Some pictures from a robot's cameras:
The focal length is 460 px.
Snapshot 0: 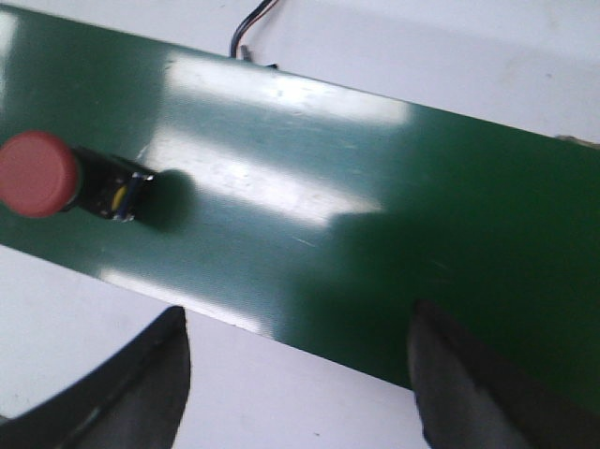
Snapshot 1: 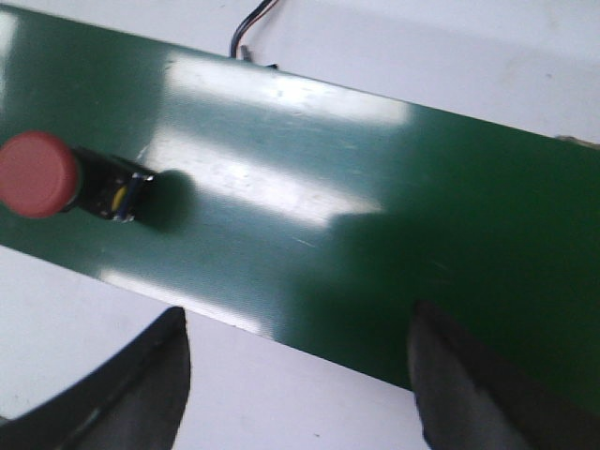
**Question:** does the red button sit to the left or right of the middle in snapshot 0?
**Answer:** left

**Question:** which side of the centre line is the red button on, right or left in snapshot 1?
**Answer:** left

